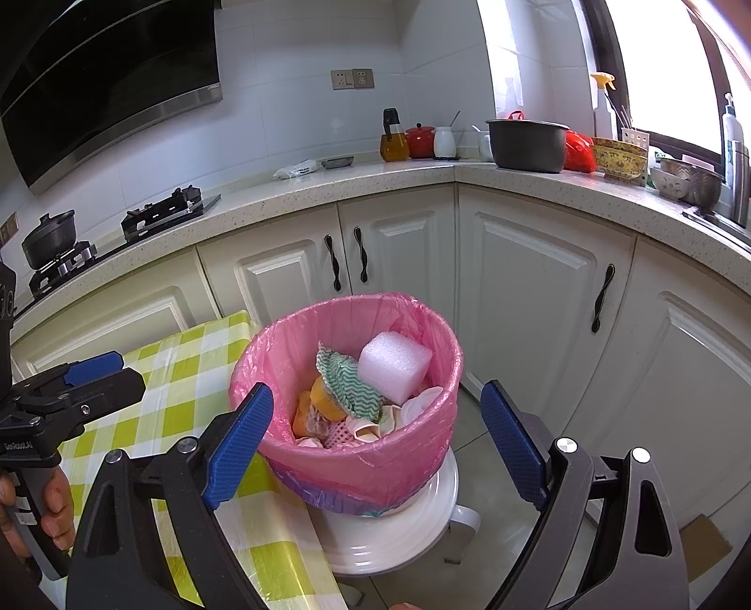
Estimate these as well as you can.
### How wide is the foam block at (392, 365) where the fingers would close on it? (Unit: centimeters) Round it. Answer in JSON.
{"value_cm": 7}

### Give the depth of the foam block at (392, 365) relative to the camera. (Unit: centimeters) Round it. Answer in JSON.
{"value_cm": 31}

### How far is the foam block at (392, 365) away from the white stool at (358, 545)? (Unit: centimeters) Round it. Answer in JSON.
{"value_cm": 25}

